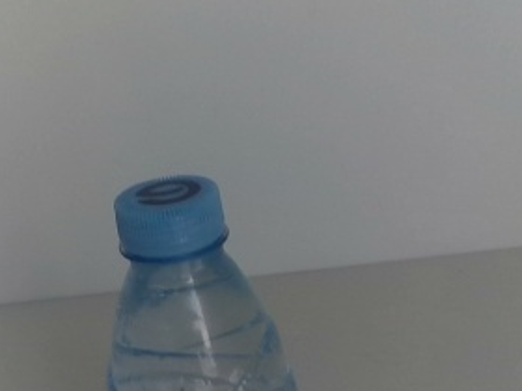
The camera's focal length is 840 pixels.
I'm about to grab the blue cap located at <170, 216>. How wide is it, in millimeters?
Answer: 30 millimeters
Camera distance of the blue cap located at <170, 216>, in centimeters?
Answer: 23.8 centimeters
